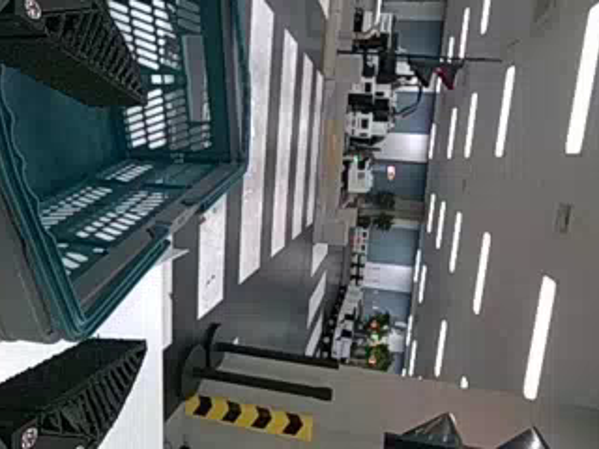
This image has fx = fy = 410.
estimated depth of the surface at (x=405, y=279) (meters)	14.49
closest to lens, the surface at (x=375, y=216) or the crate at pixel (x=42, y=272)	crate at pixel (x=42, y=272)
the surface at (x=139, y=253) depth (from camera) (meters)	0.28
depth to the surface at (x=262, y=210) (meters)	3.73
